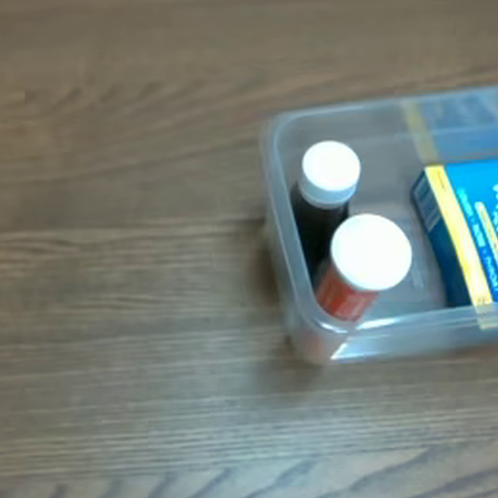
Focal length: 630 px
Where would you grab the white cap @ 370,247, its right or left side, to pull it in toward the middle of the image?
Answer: left
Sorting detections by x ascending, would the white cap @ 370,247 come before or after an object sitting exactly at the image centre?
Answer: after
